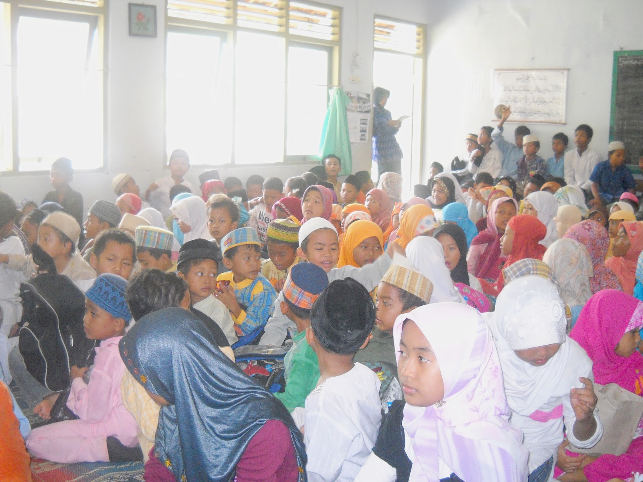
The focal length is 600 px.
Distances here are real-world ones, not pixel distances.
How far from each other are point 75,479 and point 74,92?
4.77 meters

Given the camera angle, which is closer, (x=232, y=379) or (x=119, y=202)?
(x=232, y=379)

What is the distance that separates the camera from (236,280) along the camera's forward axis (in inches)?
124

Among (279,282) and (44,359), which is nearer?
(44,359)

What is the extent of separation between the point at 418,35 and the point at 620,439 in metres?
8.12

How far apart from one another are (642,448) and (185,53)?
19.7ft

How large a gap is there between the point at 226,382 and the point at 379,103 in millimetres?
7364

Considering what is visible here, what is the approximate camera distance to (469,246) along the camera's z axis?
14.9ft

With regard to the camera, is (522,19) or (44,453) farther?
(522,19)

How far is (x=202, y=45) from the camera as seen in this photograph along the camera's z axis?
689 centimetres

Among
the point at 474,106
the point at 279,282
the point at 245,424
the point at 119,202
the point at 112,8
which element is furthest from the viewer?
the point at 474,106

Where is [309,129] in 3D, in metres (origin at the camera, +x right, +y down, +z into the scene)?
(-0.16, -1.50, 8.15)

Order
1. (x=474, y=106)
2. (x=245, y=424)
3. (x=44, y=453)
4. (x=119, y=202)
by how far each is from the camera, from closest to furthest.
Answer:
(x=245, y=424), (x=44, y=453), (x=119, y=202), (x=474, y=106)

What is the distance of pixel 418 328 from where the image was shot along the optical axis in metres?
1.41

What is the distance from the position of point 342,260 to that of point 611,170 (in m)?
4.97

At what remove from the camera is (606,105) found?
7746mm

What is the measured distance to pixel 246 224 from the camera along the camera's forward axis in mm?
4570

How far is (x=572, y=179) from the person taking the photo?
7.81 metres

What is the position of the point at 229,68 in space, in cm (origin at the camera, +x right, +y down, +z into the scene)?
(-108, -204, 711)

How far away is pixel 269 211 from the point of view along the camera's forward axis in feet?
16.3

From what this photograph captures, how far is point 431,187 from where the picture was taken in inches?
264

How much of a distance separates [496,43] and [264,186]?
517 centimetres

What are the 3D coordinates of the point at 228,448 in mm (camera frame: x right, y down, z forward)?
(-237, 529, 1542)
